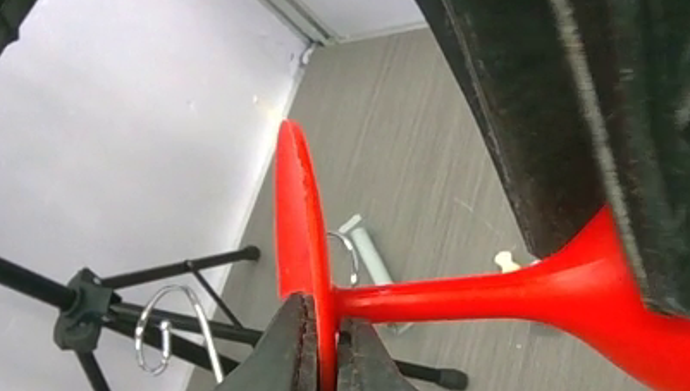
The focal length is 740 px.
Input: At what distance from the camera does the surface at 410,181 appear?
Output: 804mm from the camera.
Input: How far does the surface at 680,352 lie from the point of view of this shot?
Output: Maybe 142mm.
Input: How far are the surface at 152,214 and the surface at 159,390 from each other?
Output: Around 205mm, point to point.
Input: Estimate the distance that separates the surface at 680,352 and the surface at 67,381.
Output: Close to 766mm.
Input: I want to know how far the surface at 288,372 is from the camera.
Output: 101mm or so.
Input: what depth is the surface at 152,214 at
Output: The depth is 874mm.
Input: What is the depth value of the surface at 33,42?
Output: Roughly 775mm.
Input: Could you estimate how far the surface at 67,381 is from the camera?
Output: About 794mm.
